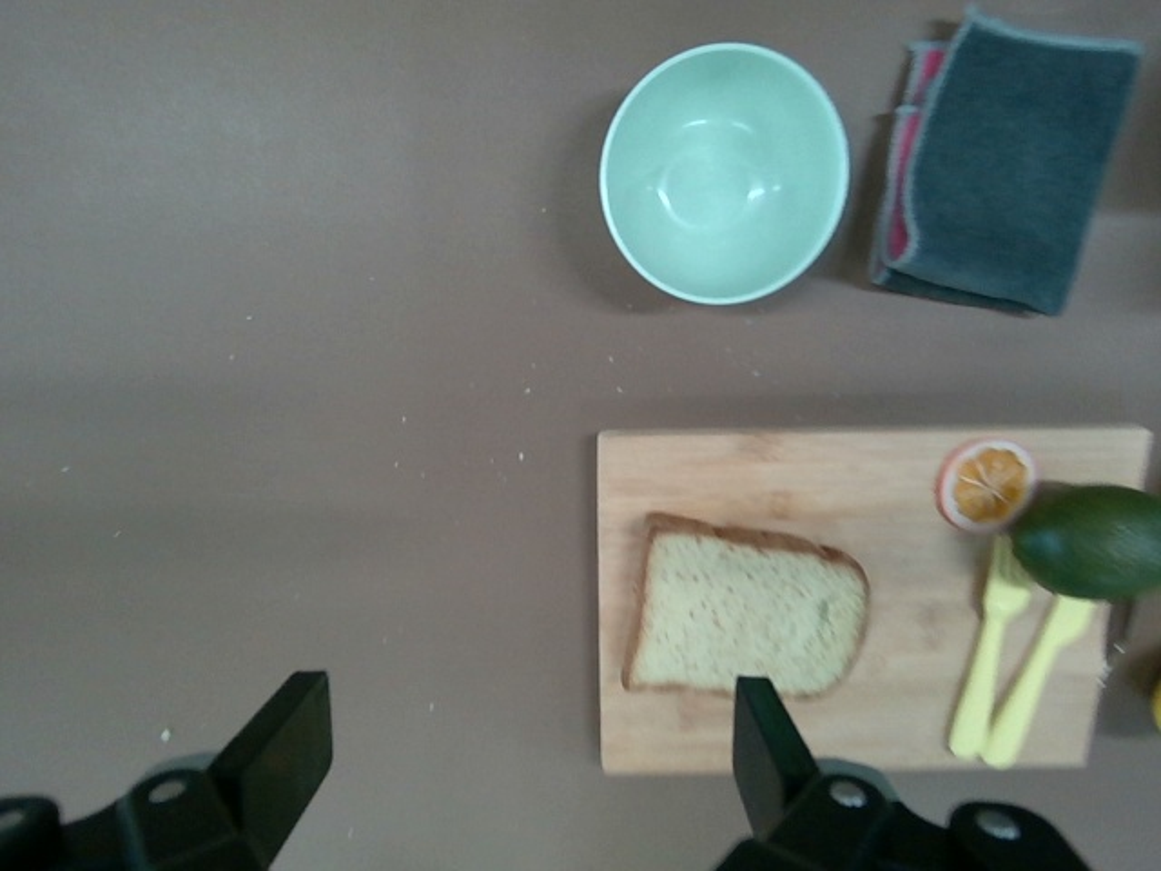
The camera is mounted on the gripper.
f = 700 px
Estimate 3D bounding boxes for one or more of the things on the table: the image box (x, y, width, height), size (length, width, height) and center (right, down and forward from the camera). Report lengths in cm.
folded teal cloth: [871, 11, 270, 303], [13.9, 11.4, 4.1], [22.1, -14.0, 36.6] cm
mint green bowl: [600, 44, 249, 261], [11.7, 11.6, 5.3], [7.0, -13.1, 36.4] cm

